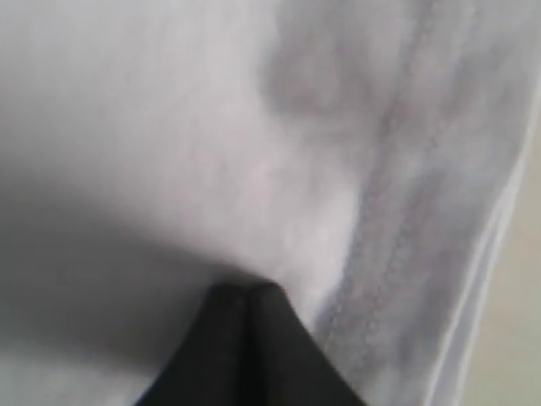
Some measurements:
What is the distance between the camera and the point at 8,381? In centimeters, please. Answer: 11
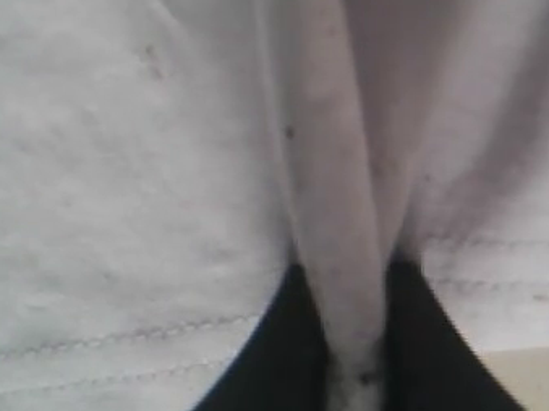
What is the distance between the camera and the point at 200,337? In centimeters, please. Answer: 13
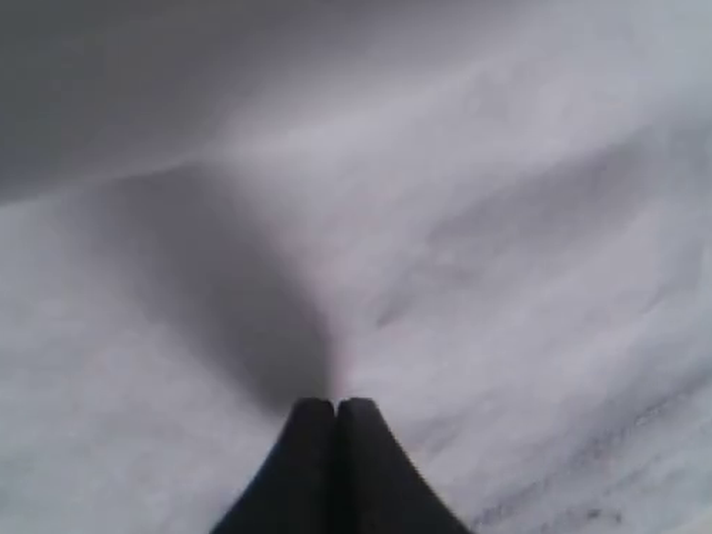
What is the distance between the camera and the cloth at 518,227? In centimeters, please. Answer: 12
